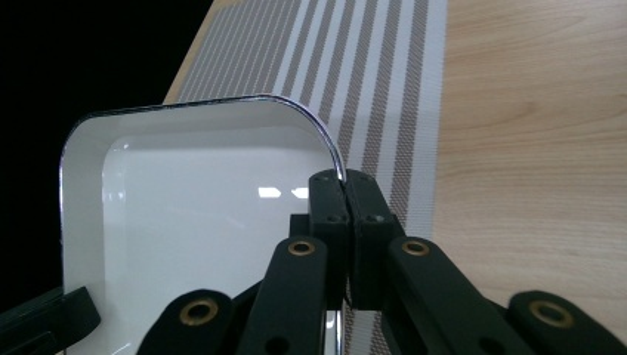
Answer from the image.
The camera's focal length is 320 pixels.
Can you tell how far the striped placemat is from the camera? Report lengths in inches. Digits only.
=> 10.0
